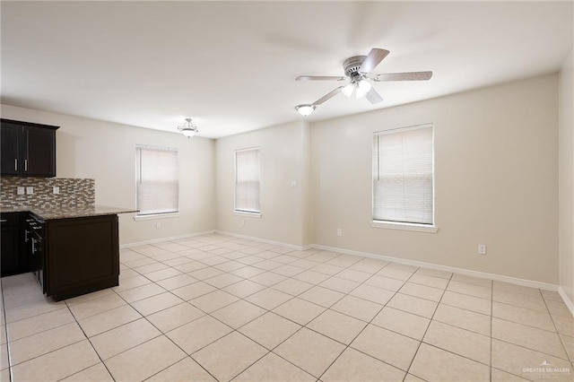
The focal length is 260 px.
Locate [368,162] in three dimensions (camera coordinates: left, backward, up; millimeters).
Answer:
(-1426, -4492, 496)

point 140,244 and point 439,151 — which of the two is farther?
point 140,244

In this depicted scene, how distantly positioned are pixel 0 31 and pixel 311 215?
4658 mm

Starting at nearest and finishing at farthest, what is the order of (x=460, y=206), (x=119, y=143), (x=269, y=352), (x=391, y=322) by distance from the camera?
1. (x=269, y=352)
2. (x=391, y=322)
3. (x=460, y=206)
4. (x=119, y=143)

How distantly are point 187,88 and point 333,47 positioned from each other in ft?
6.58

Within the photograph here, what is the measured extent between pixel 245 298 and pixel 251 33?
2.70m

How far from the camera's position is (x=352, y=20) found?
202cm

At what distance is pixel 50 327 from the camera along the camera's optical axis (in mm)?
2326

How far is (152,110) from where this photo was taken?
4.36m

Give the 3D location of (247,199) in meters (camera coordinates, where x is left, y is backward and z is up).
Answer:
(0.98, -6.28, -0.21)

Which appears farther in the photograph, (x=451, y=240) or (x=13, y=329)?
(x=451, y=240)

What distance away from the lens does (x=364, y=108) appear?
4.30 meters

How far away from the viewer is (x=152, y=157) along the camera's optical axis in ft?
19.0

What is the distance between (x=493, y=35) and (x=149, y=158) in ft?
19.8

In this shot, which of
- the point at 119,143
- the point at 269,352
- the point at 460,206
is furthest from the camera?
the point at 119,143

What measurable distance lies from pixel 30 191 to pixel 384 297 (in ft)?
18.1

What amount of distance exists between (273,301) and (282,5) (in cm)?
277

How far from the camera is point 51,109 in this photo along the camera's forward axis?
13.9 ft

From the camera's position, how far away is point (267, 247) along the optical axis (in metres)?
5.32

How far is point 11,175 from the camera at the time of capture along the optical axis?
3.74 meters

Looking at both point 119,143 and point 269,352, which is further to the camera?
point 119,143

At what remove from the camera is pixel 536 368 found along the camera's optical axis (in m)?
1.80

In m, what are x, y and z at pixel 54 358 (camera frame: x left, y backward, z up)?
(1.74, -1.92, -1.25)
